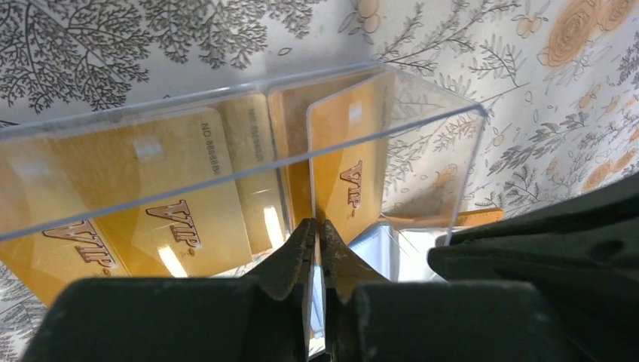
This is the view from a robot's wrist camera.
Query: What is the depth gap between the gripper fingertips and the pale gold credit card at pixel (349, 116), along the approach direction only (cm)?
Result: 3.5 cm.
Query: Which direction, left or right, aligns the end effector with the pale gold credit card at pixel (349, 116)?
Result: Right.
